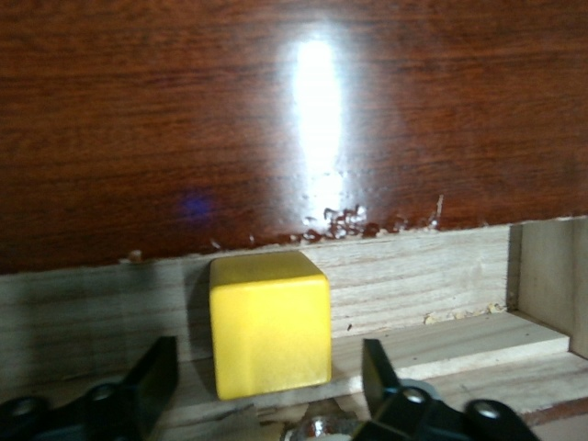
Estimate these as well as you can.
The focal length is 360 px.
Input: What's the depth to the surface at x=520, y=115?
Output: 12 cm
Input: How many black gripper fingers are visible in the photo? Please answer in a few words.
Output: Two gripper fingers
Input: Find the depth of the surface at x=194, y=36.
Output: 9 cm
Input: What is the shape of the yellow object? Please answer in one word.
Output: Cube
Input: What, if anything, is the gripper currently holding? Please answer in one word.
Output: Nothing
Input: Would you say the inner wall at pixel x=404, y=280 or the surface at x=420, y=83 is farther from the camera?
Output: the inner wall at pixel x=404, y=280
Input: What's nearer the camera in this picture, the surface at x=400, y=196 or the surface at x=560, y=415?
Output: the surface at x=400, y=196
